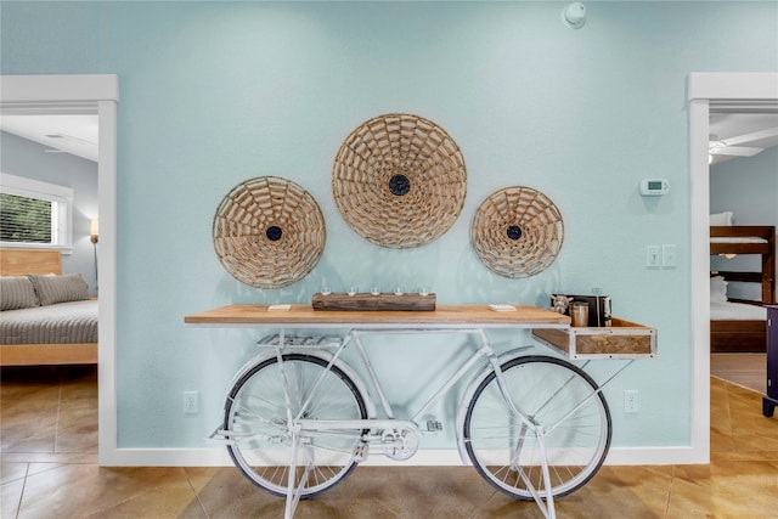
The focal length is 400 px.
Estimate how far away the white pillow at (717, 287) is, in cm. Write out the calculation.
Opposite edges: (719, 275), (718, 302)
Physical span ≈ 34.0 cm
Apparent span = √((719 − 718)² + (302 − 275)²) = 27 px
Distance = focal length × physical span ÷ apparent span = 400 × 34.0 ÷ 27 = 503.7 cm
